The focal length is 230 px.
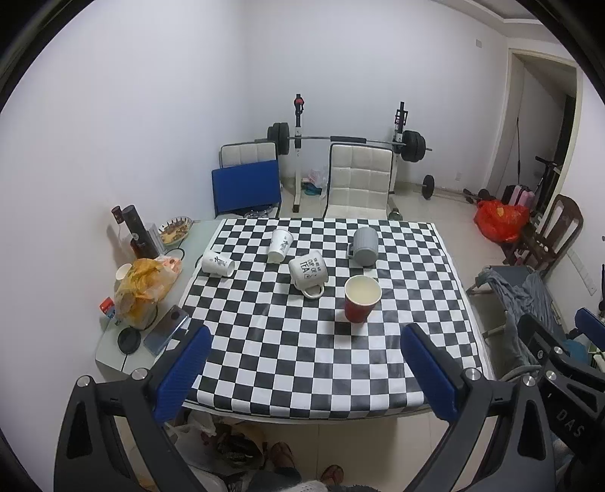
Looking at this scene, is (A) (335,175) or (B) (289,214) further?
(B) (289,214)

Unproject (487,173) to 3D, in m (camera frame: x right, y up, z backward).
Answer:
(2.504, 1.118, -2.312)

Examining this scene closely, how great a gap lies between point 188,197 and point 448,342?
1310mm

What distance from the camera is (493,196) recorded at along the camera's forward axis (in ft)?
7.797

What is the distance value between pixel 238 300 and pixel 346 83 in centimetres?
225.0

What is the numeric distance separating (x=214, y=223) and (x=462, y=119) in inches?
111.15

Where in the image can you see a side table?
[111,351]

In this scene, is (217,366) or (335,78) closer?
(217,366)

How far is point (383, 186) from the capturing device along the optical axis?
4.605 feet

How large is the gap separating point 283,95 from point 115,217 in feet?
6.721

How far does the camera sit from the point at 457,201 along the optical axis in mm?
2517

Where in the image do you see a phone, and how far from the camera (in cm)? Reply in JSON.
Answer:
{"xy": [166, 335], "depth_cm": 53.9}

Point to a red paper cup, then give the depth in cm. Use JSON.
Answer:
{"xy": [361, 299], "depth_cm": 51.8}

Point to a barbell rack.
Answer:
(340, 140)

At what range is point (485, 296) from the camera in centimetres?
143.6

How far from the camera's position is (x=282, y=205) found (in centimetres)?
237.1

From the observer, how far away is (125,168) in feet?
1.987

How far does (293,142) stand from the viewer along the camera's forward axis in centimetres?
226.0

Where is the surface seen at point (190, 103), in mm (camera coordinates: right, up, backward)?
(-610, 808, -935)

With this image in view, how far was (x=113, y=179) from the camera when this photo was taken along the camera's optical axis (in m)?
0.553

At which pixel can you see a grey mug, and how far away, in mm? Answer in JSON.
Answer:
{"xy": [366, 242], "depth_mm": 696}

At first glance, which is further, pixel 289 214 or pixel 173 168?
pixel 289 214

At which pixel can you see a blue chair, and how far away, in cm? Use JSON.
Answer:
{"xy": [246, 186], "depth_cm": 146.1}
